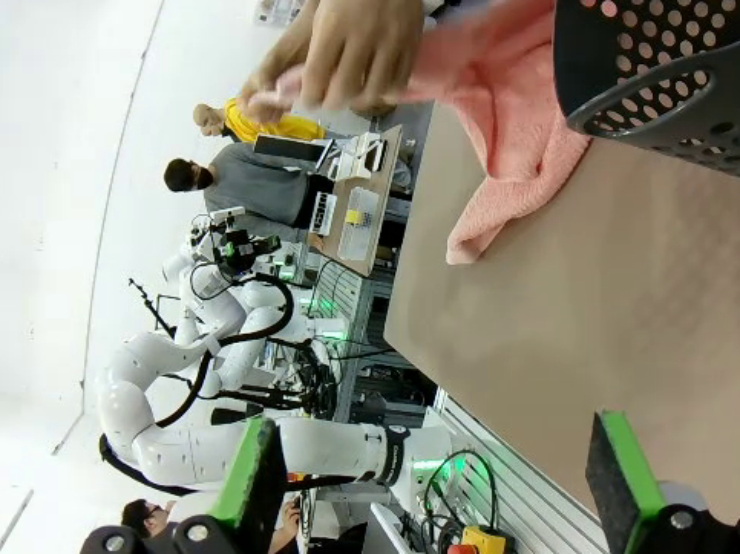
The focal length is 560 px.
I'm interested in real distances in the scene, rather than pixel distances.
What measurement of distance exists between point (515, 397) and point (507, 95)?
0.407m

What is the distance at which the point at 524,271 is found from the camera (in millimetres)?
744

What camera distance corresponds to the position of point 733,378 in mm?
383

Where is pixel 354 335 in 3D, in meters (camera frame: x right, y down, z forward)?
(-0.061, 0.227, 2.137)

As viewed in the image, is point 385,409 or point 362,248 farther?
point 385,409

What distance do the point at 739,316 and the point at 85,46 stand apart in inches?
175.27

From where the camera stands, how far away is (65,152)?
371.3 centimetres

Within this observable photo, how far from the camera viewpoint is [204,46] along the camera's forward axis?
3.870 meters

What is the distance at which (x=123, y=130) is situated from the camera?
381.4 cm

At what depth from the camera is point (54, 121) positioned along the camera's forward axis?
3644mm

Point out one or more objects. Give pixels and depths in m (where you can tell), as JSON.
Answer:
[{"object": "basket", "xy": [720, 40]}, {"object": "towel", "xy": [514, 117], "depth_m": 0.722}]

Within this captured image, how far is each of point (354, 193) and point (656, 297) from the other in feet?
6.728

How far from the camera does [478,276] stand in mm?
877

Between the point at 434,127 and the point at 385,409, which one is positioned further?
the point at 385,409

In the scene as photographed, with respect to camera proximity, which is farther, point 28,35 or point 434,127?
point 28,35

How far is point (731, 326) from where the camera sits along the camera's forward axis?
15.56 inches

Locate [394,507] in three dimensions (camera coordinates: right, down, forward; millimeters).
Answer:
(60, 636, 1442)

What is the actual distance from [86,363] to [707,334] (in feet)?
14.581
